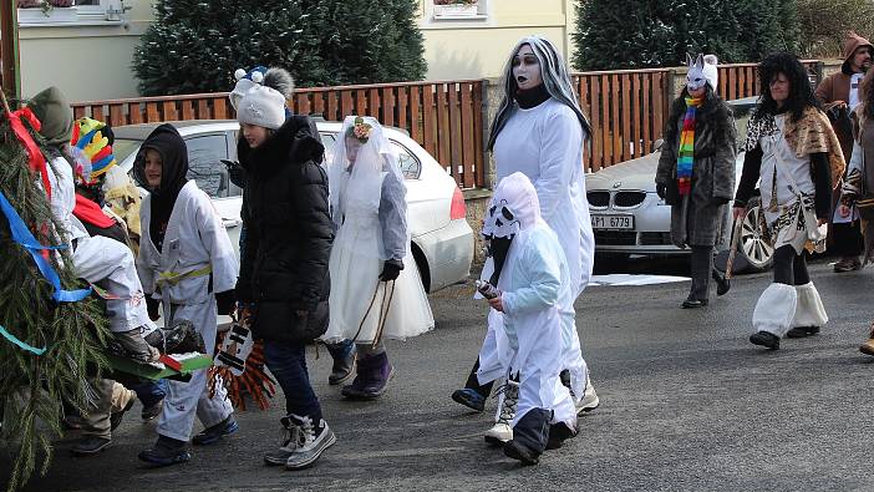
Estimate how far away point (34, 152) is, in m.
5.88
